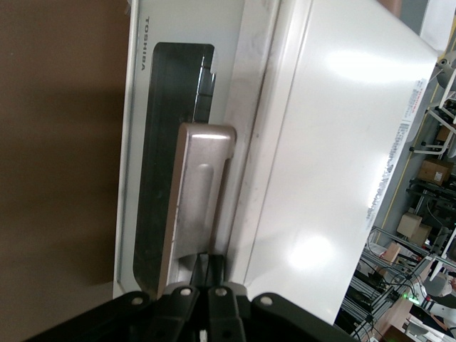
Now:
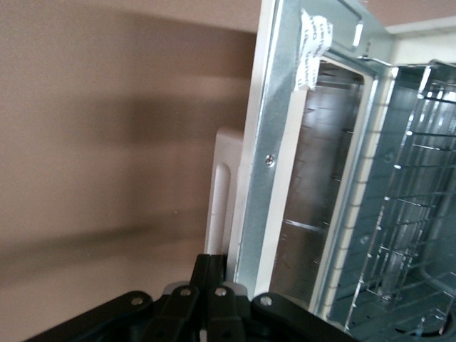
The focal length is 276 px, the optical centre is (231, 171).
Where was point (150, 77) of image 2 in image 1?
out of view
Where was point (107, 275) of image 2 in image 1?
out of view
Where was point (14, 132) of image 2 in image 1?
out of view
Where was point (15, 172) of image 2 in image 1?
out of view
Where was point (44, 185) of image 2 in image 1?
out of view
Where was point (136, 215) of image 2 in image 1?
out of view
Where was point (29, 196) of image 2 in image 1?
out of view
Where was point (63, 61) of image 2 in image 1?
out of view
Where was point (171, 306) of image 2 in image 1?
on the gripper
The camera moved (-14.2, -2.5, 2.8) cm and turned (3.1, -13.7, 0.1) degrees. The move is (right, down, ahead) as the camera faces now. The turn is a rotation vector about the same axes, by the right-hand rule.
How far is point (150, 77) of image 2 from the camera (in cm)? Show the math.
In image 1: out of view, so can't triangulate
Depth ≈ 18.2 cm
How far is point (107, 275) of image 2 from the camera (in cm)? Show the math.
In image 1: out of view, so can't triangulate
Depth ≈ 21.0 cm
